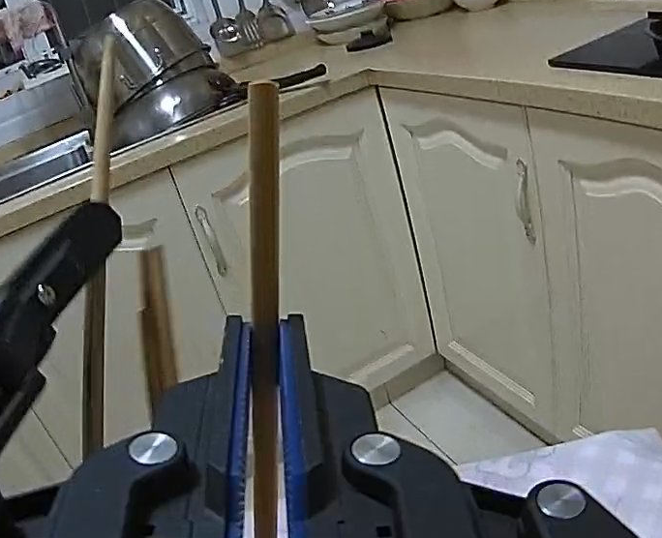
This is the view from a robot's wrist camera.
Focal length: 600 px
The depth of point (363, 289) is 128.2 cm.
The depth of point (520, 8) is 129.5 cm.
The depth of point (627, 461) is 32.0 cm.
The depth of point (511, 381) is 120.0 cm.
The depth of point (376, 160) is 118.5 cm.
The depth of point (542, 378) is 107.7 cm.
